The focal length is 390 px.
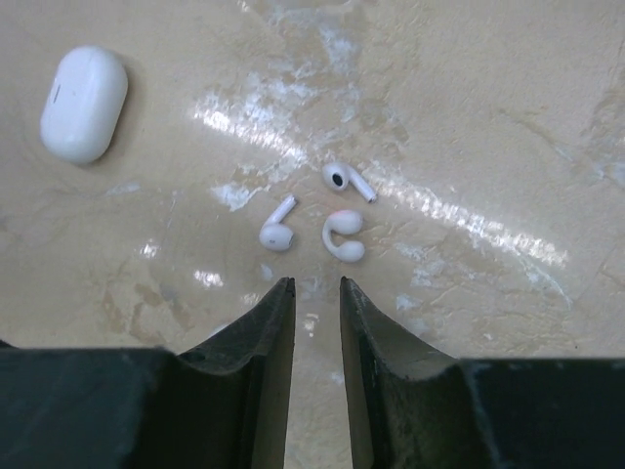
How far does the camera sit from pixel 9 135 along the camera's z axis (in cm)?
24.1

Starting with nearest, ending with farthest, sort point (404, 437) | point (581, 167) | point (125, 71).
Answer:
point (404, 437) → point (581, 167) → point (125, 71)

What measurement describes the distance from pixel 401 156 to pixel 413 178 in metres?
0.013

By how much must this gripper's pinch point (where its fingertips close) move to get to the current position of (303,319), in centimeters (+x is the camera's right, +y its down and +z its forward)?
(-0.8, 2.6, 6.3)

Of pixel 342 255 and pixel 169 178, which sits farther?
pixel 169 178

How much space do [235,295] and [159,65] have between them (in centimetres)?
14.4

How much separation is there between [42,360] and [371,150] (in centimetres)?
19.2

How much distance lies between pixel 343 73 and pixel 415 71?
0.128 ft

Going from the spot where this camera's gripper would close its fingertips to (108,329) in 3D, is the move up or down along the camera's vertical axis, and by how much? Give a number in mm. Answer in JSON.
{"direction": "down", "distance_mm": 36}

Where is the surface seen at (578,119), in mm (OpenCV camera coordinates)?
(132, -62, 193)

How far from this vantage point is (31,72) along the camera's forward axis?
0.240 metres

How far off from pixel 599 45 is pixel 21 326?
365 mm

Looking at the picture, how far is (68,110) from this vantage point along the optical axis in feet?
0.680

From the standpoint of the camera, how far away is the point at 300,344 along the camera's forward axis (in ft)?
0.696

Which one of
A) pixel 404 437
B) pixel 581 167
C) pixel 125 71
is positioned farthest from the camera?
pixel 125 71

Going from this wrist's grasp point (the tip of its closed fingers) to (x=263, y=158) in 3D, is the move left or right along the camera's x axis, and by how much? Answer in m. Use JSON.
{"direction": "left", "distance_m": 0.031}

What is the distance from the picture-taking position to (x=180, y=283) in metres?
0.223

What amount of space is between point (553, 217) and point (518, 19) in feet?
0.345

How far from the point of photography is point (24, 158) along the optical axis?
9.43 inches

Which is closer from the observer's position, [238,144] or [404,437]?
[404,437]

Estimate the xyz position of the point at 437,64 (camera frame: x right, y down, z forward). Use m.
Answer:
(0.063, -0.094, 0.204)

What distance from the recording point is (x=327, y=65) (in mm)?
213

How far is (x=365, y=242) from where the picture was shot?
0.208 meters

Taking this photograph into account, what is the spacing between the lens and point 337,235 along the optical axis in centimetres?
20.8

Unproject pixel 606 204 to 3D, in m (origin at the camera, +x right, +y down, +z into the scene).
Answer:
(0.144, -0.018, 0.191)

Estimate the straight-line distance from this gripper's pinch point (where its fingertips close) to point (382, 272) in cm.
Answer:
6.7

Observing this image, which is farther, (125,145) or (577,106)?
(125,145)
